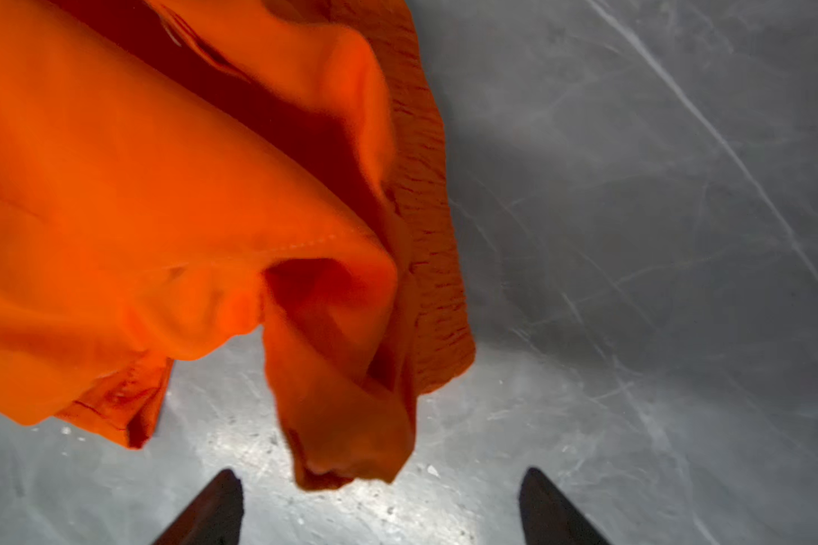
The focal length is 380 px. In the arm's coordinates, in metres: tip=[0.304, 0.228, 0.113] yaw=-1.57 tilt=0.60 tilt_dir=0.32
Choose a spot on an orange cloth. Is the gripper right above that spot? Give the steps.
Orange cloth: at (127, 146)
Spot straight below the gripper: (375, 477)
Error right in the picture ≈ -0.056 m
Error up in the picture ≈ 0.079 m
Picture right, in the arm's axes = (cos(yaw), sin(yaw)) = (cos(-1.57), sin(-1.57)) = (0.001, -1.000)
Picture up, in the arm's axes = (-sin(yaw), cos(yaw)) = (1.000, 0.001)
Move = error right × picture right + error up × picture up = -0.056 × (0.001, -1.000) + 0.079 × (1.000, 0.001) = (0.079, 0.056) m
New position = tip + move = (0.304, 0.228) + (0.079, 0.056) = (0.383, 0.284) m
Length of the move = √(0.079² + 0.056²) = 0.097 m
Lined up (within 0.02 m)? 0.097 ≥ 0.02, so no
